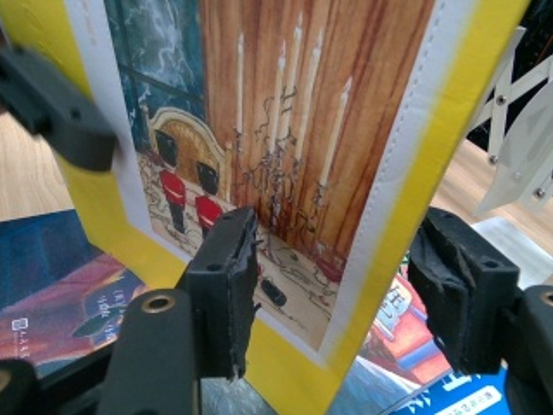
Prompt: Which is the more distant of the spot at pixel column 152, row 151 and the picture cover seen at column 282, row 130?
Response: the spot at pixel column 152, row 151

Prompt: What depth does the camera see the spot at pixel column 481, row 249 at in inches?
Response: 2.8 in

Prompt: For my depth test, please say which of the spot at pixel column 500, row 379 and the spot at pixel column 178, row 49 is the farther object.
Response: the spot at pixel column 500, row 379

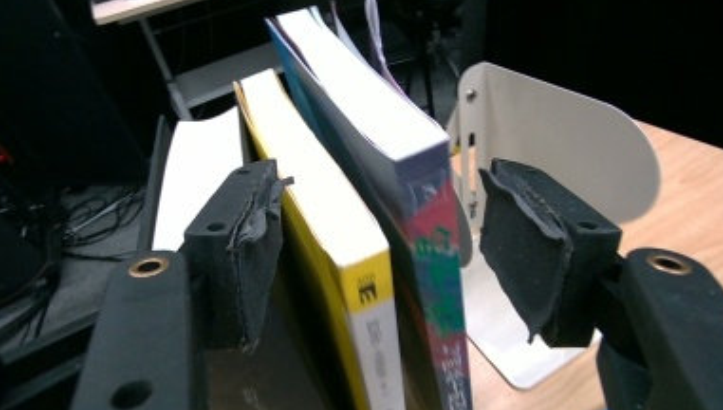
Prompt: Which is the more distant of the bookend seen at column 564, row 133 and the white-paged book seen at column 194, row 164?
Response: the bookend

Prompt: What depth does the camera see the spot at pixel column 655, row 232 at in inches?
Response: 14.5 in

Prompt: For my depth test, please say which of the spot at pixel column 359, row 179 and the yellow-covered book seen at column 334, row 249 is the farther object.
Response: the spot at pixel column 359, row 179

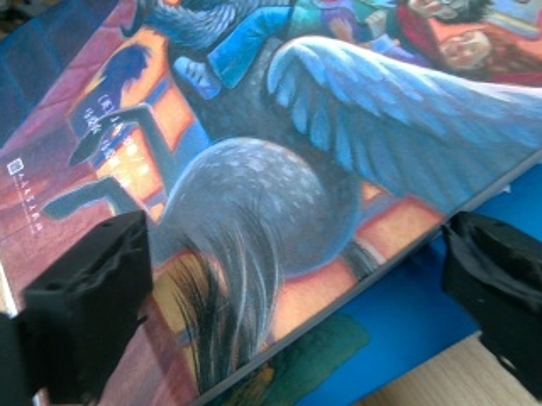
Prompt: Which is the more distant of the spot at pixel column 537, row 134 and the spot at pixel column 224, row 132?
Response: the spot at pixel column 224, row 132

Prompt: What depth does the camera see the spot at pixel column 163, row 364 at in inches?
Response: 3.5 in

